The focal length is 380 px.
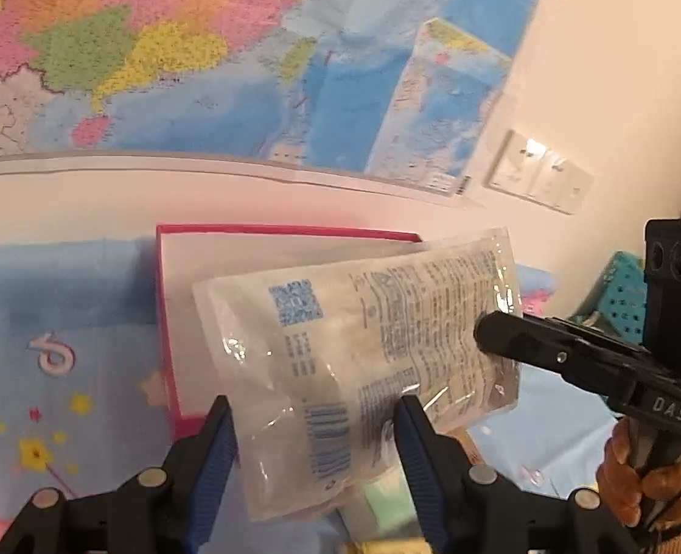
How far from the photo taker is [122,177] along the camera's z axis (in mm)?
296

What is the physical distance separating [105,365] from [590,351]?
1.175 feet

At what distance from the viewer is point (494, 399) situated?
6.05 inches

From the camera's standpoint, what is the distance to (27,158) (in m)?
0.237

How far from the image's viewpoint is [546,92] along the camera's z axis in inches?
15.37

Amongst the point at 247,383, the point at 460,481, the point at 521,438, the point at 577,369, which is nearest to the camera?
the point at 460,481

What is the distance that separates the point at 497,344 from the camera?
0.149 meters

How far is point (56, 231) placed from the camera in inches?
11.66

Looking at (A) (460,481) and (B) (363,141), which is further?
(B) (363,141)

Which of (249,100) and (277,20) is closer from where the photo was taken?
(277,20)

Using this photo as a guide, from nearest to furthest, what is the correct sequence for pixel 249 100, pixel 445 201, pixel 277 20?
pixel 277 20 → pixel 249 100 → pixel 445 201

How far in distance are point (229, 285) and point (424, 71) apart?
1.085 ft

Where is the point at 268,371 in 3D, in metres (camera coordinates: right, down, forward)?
(-0.021, 0.027, 0.104)

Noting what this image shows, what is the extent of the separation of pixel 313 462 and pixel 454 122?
38.9 centimetres

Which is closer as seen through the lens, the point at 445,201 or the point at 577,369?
the point at 577,369

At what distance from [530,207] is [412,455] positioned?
53.8 cm

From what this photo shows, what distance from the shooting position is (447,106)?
1.212 ft

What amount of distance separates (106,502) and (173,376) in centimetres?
16.1

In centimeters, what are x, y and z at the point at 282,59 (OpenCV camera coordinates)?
(-4.6, -18.9, 28.3)

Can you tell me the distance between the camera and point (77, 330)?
0.976 ft

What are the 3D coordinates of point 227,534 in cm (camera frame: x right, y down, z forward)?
(-8.1, 18.6, 21.7)

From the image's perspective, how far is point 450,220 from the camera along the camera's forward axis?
489 millimetres

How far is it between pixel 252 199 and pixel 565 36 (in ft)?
1.459
